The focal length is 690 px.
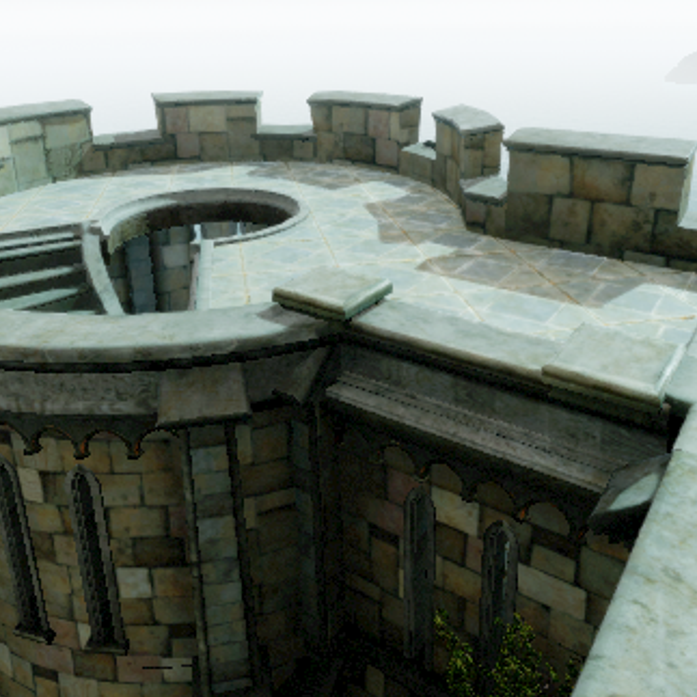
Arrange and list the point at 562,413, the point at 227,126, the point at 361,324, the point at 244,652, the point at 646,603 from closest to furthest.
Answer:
the point at 646,603
the point at 562,413
the point at 361,324
the point at 244,652
the point at 227,126

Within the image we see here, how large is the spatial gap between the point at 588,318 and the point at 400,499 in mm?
2934

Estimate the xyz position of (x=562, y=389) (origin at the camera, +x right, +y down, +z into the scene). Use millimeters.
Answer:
(1863, 317, 6082)

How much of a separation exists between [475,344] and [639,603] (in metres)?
3.17

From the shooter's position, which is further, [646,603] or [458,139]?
[458,139]

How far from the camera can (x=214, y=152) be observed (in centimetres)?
1529

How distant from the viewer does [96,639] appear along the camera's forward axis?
9.12 meters

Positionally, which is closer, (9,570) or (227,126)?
(9,570)

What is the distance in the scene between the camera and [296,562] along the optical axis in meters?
9.00

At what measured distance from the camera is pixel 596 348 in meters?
6.24

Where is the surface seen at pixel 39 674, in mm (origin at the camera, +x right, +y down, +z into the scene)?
(-3951, 4079, 9708)

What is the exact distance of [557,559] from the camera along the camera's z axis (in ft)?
23.6

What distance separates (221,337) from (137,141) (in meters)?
9.38

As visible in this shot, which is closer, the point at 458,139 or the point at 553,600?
the point at 553,600

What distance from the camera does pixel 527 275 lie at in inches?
342

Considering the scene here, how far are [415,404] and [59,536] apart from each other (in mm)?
4514

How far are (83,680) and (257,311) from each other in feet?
17.9

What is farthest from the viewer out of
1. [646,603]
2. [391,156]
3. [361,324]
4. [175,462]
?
[391,156]

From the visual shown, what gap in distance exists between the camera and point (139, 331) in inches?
282

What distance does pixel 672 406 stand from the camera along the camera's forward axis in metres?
5.64

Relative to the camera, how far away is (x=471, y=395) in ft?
22.6

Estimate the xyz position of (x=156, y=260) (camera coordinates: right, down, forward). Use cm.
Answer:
(-443, -214, 1596)

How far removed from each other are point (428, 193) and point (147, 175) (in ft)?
19.8
